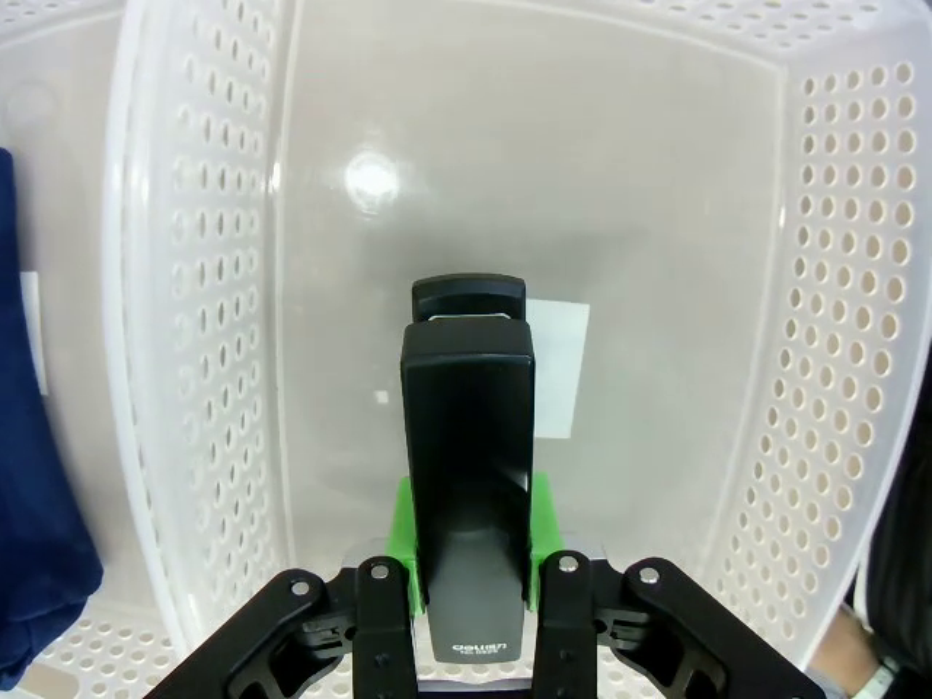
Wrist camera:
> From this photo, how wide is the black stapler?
2.5 cm.
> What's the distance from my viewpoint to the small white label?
18.4 cm.
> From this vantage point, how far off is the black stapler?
10.9 cm.
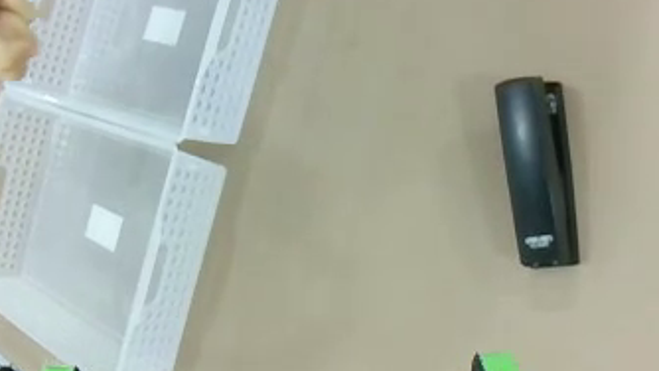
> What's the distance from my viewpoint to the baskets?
56.2 cm.
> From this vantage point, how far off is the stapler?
40.2 cm.
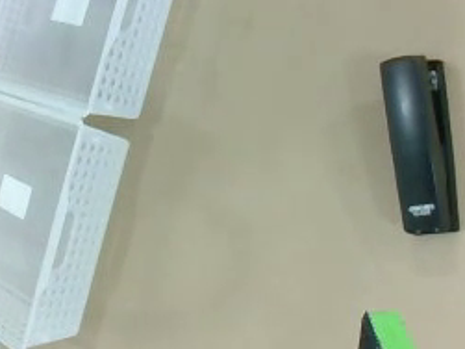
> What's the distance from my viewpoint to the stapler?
40.5 cm.
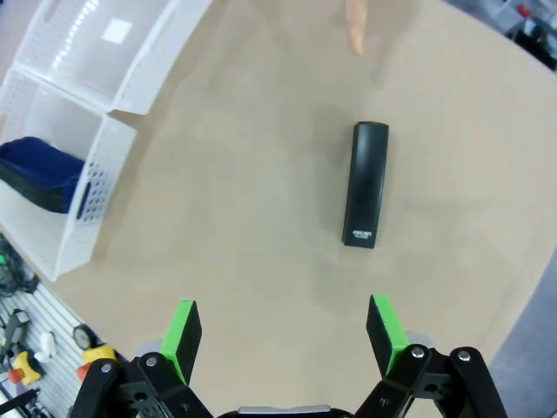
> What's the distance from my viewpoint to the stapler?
26.2 cm.
